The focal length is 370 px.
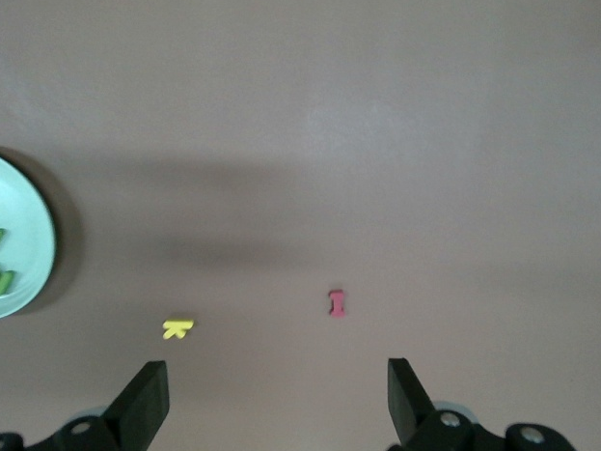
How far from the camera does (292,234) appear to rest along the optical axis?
1.427ft

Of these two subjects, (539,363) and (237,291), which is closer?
(237,291)

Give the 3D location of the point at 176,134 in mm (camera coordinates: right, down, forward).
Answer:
(-136, -99, 409)

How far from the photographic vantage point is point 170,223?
42.8cm

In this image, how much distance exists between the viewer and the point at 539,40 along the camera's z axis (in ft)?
1.31

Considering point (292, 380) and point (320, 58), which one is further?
point (292, 380)

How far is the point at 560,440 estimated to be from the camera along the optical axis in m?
0.09

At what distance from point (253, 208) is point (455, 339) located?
0.992ft

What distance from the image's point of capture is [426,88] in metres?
0.41

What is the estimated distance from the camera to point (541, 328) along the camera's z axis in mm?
469

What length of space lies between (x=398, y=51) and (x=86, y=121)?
345 mm

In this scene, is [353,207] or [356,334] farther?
[356,334]

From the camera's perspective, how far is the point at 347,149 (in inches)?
16.46

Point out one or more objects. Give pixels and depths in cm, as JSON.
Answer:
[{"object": "yellow letter", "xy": [177, 329], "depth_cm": 44.4}, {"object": "red letter", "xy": [336, 301], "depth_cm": 44.5}]

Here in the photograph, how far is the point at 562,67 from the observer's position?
0.41 metres

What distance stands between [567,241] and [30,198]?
0.62m

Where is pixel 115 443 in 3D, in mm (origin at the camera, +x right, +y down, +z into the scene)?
(-47, 55, 93)

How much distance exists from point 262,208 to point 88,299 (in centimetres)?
23.7
